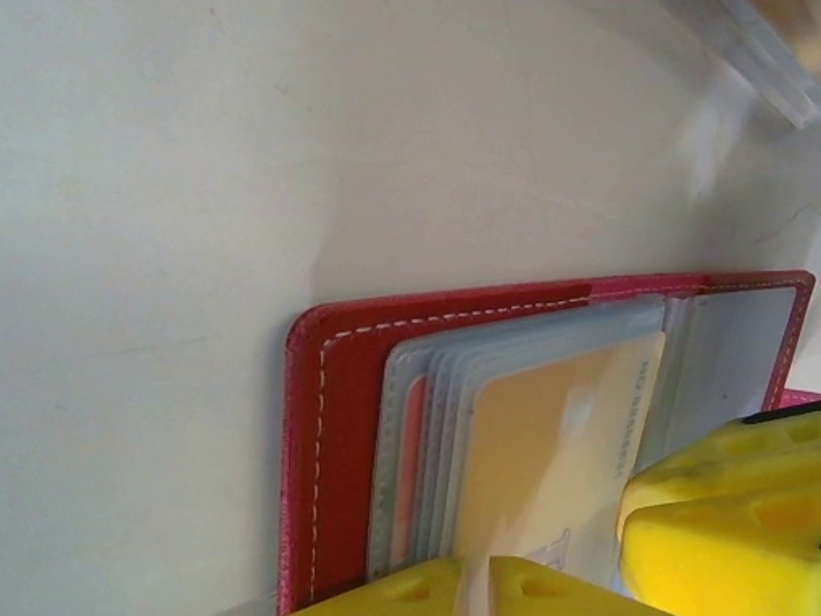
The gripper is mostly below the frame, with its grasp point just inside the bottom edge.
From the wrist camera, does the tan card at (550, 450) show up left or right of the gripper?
Right, I think.
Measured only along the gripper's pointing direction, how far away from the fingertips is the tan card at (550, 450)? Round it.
2cm.
